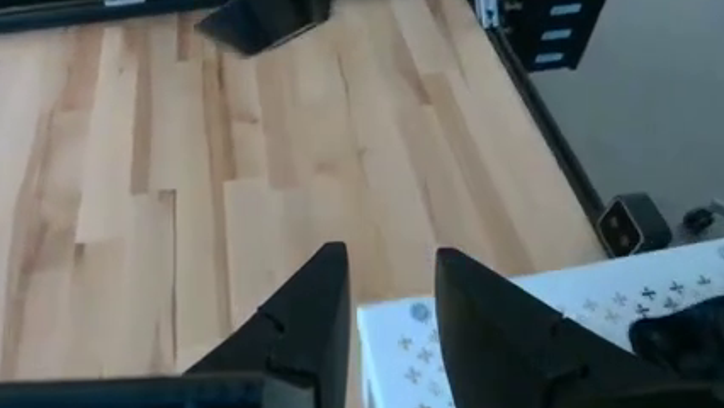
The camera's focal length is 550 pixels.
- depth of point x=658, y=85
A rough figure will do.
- approximately 70 in
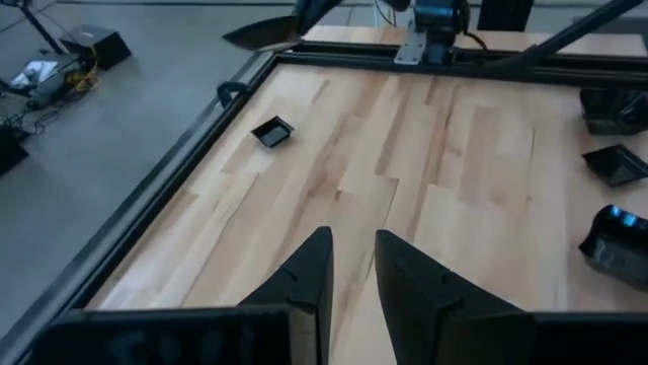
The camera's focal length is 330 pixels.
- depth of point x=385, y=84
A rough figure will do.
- approximately 26 in
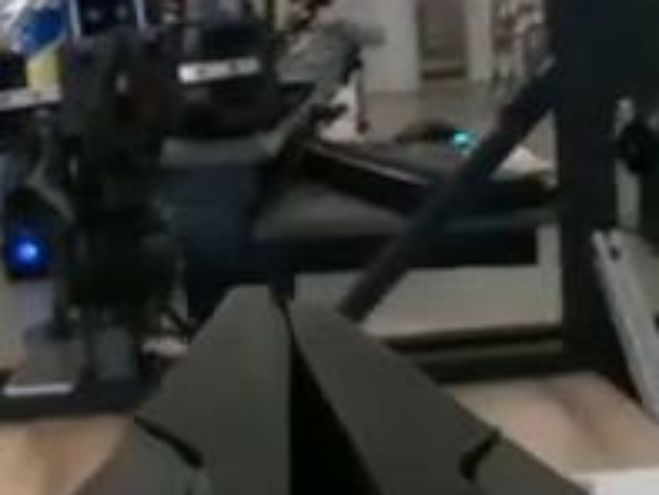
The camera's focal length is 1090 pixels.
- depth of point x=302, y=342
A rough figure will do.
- approximately 4 in
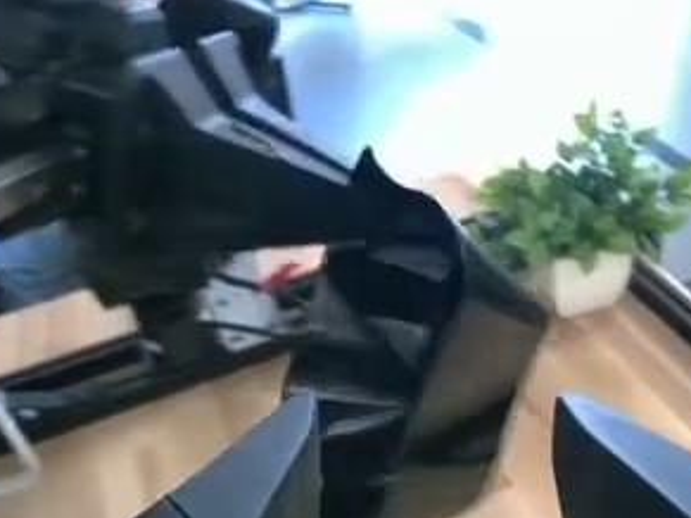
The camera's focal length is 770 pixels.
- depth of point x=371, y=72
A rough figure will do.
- approximately 128 in
